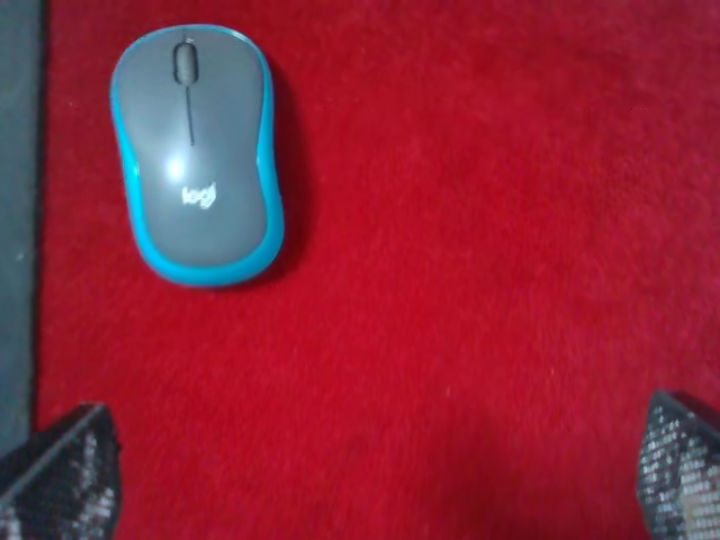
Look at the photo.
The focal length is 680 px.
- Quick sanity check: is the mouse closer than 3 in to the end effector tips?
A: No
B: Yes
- A
